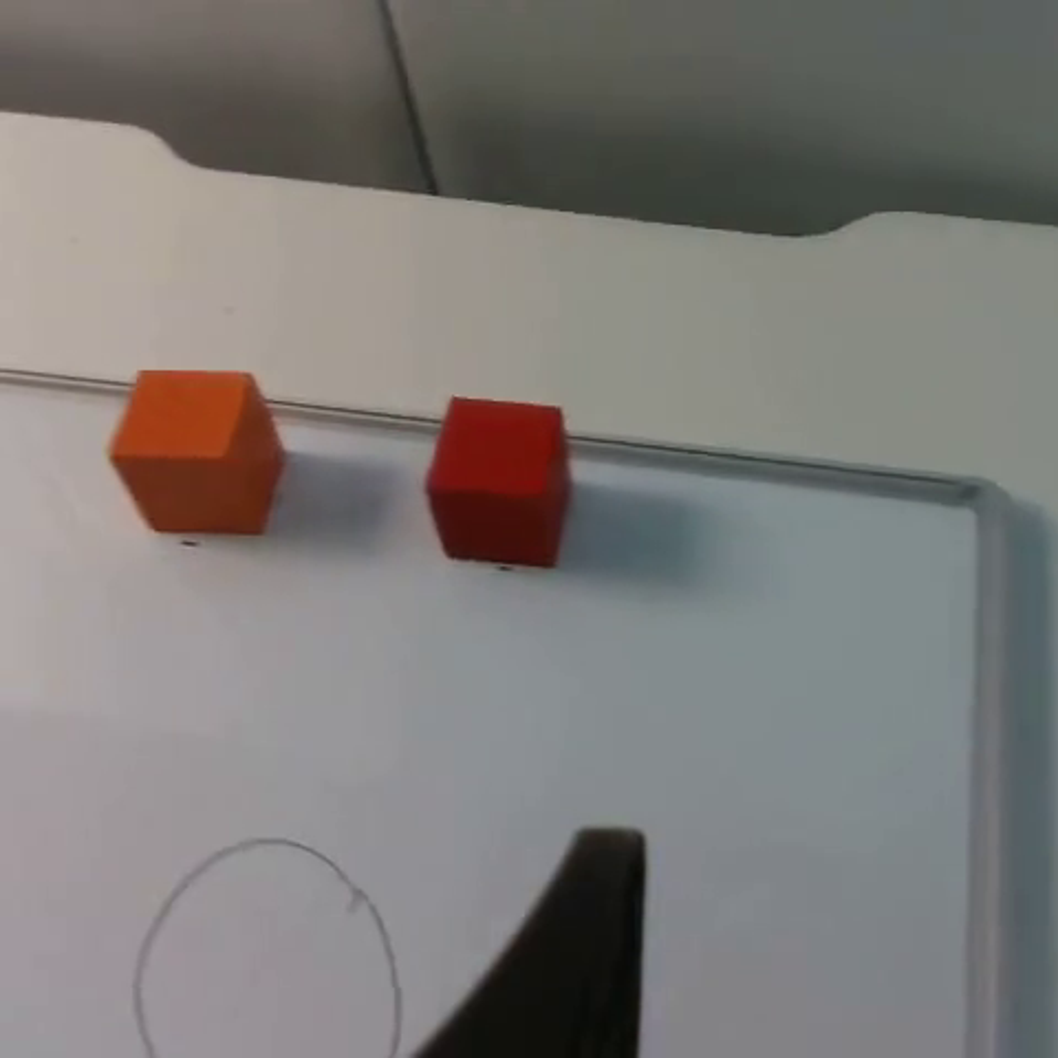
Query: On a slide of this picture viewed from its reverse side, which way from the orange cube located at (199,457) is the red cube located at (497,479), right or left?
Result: left
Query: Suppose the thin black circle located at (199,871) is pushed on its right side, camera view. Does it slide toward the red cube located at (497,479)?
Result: no
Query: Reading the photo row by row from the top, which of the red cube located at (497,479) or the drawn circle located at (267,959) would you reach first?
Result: the red cube
